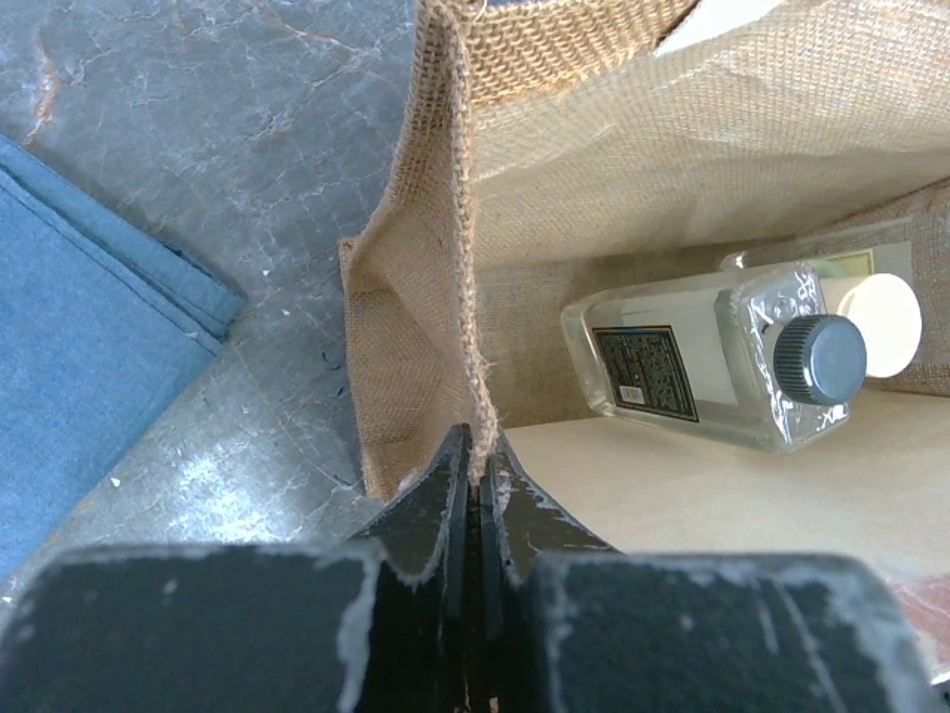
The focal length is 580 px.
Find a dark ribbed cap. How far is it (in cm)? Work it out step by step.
Position in the image: (806, 352)
Opposite edges: (774, 360), (866, 360)
Size in pixels = 866 - 774 = 92 px
True size ≈ 3.5 cm
Depth = focal length · true size / size in pixels = 580 · 3.5 / 92 = 22.1 cm
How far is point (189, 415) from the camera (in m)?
0.308
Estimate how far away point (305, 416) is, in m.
0.327
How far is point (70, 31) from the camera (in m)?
0.284
